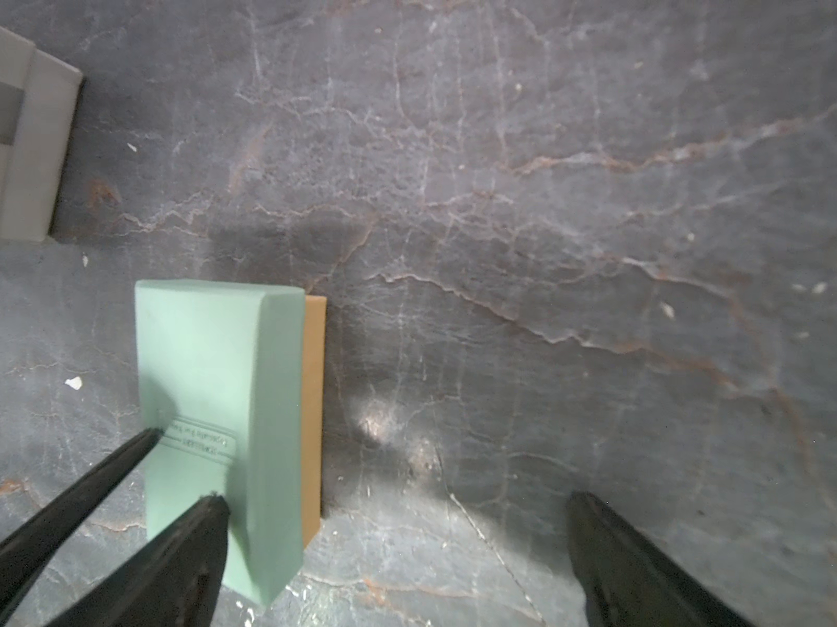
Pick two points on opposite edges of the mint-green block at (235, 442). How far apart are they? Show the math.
Actual span ≈ 3.9 cm
Edge pixels: (160, 442), (299, 443)
Span in pixels = √((299 − 160)² + (443 − 442)²) = 139 px
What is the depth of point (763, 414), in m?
0.08
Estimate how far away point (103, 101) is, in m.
0.14
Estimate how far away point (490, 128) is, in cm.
9.6
